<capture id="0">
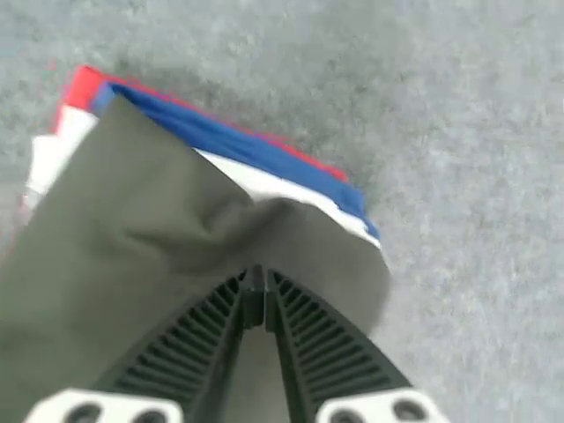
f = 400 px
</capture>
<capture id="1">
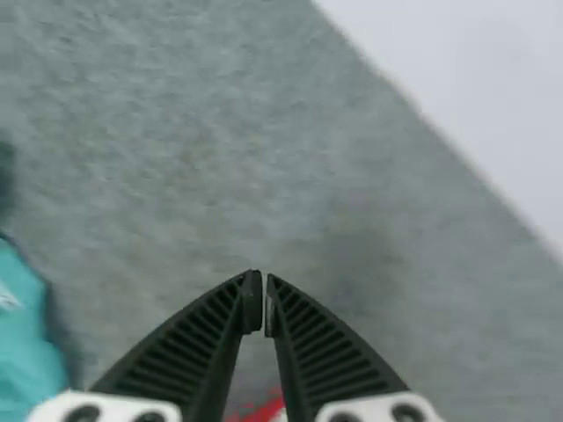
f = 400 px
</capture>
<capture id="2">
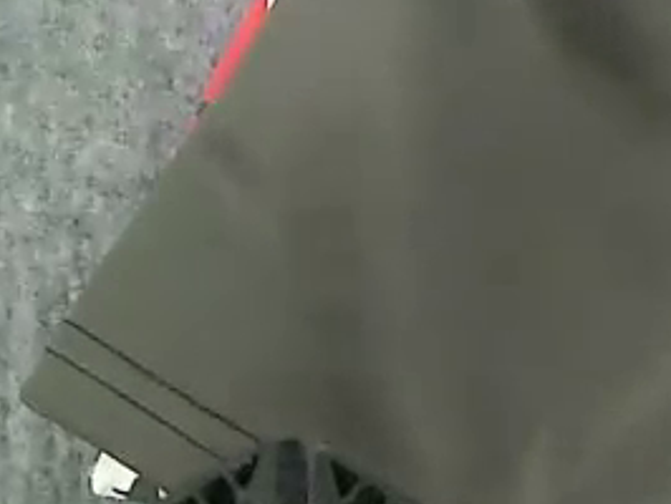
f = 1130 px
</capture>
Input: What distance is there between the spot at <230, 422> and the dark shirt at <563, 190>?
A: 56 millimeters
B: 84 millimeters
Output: B
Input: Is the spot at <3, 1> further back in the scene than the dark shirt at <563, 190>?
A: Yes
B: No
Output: A
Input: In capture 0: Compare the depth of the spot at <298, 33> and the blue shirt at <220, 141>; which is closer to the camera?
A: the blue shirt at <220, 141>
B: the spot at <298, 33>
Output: A
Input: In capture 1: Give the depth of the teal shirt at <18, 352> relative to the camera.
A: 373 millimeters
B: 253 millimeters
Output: B
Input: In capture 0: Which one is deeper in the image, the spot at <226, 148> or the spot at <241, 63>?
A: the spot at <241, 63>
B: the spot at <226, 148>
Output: A
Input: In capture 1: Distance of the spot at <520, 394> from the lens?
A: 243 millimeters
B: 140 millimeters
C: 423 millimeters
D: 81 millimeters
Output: C
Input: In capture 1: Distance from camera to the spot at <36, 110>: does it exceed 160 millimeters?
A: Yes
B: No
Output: A
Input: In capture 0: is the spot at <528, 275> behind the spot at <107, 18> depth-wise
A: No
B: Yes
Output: B
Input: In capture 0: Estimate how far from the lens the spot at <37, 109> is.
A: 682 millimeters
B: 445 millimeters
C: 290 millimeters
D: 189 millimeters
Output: D
